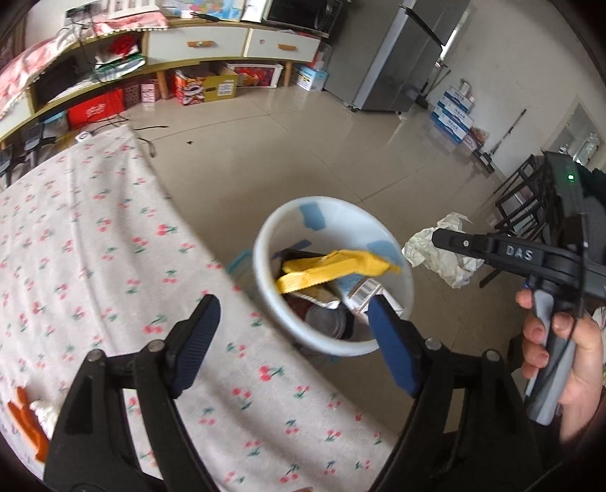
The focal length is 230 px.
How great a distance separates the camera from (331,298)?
220mm

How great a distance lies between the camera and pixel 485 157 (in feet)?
6.67

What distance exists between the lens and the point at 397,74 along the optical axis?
1.14 m

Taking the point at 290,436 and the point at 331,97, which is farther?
the point at 331,97

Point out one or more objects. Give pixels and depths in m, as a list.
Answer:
- bright yellow packet [337,267]: 0.198 m
- bin [402,273]: 0.264 m
- tablecloth [114,242]: 0.163 m

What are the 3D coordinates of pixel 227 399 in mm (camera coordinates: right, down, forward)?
(-47, 113, 131)

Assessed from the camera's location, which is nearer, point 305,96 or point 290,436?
point 290,436

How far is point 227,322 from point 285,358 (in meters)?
0.05

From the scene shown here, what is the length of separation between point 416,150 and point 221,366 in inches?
62.99

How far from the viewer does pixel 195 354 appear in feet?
0.25

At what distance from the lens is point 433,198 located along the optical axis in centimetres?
101.4

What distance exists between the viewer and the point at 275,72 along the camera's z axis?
3.616 feet

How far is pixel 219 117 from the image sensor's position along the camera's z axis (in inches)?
33.88

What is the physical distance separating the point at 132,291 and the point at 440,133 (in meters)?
2.71

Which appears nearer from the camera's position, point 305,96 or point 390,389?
point 390,389

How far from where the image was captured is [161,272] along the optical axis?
168 millimetres

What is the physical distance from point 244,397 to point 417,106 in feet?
10.70

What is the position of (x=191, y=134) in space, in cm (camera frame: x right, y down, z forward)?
(-38.1, -38.9, 75.2)
